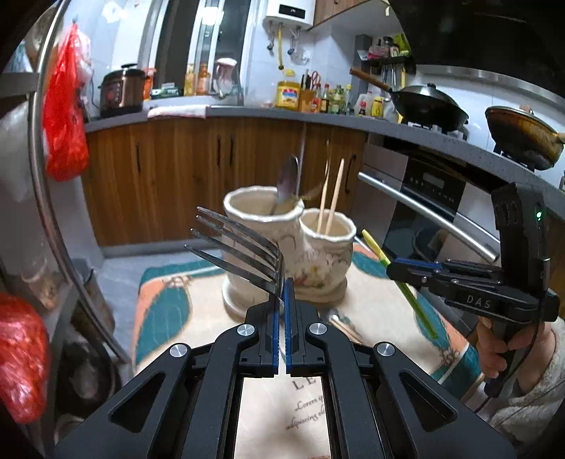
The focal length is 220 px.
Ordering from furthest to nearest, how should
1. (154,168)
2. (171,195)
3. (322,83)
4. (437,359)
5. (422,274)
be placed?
(322,83) > (171,195) > (154,168) > (437,359) > (422,274)

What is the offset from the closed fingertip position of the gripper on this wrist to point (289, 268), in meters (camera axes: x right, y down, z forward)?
(0.007, 0.003, 0.102)

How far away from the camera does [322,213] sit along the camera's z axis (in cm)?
30.3

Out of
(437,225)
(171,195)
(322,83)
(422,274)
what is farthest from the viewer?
(322,83)

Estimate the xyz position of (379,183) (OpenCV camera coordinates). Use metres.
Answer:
(0.278, -0.143, 0.571)

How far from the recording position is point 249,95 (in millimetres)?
1268

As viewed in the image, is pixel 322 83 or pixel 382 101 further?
pixel 322 83

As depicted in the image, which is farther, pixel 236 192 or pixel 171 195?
pixel 171 195

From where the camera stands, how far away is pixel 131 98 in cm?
76.4

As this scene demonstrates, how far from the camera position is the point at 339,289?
1.008ft

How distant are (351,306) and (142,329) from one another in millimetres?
300

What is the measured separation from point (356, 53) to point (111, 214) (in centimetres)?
189.4

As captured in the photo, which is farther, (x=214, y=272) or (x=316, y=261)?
(x=214, y=272)

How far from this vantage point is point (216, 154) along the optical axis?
96.8 centimetres

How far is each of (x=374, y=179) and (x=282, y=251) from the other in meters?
0.50

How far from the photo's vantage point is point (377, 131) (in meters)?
0.56

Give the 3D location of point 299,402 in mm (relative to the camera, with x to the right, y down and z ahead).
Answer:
(17, 175, 176)

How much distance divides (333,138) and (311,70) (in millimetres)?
877

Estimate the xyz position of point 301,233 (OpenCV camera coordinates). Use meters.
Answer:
(0.020, 0.000, 0.238)

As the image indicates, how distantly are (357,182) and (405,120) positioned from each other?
15.27 inches

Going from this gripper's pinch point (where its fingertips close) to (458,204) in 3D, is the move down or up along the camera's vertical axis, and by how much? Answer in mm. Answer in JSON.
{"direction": "up", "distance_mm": 101}

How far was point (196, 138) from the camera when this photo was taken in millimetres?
891

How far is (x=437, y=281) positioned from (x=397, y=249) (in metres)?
0.51

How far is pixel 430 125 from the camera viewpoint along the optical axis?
647mm

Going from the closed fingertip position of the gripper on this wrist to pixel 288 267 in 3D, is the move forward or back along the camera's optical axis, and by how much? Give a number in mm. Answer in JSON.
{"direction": "forward", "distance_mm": 99}

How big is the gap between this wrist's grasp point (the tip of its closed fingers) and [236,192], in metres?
0.14

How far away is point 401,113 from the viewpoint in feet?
2.33
